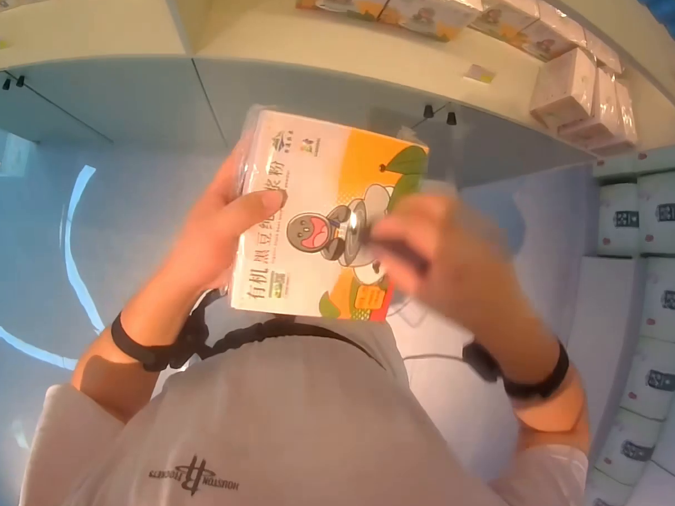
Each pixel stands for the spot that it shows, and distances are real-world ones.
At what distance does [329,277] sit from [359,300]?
0.126ft

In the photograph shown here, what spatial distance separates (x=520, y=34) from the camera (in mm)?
604

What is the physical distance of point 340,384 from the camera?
331mm

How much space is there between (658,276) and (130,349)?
225.6cm

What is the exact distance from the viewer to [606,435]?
1.28 metres

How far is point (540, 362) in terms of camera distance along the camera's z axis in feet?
0.88

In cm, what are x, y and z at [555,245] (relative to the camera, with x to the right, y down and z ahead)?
(123.0, -2.6, 166.5)

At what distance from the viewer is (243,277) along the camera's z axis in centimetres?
28.4

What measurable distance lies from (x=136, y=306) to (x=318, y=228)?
191 millimetres

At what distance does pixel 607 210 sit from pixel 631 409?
1.19 meters

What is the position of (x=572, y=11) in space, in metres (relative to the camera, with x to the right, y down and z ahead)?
(0.302, -0.303, 0.277)

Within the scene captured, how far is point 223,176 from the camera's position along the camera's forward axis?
27.9 cm

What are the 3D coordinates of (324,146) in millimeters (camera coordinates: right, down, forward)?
(-10, -85, 264)

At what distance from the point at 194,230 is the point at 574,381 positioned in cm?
39.2

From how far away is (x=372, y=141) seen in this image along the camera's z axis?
0.894 feet

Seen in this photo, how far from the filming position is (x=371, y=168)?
28.0 cm

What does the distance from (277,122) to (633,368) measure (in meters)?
2.14

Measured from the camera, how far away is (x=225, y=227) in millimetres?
261
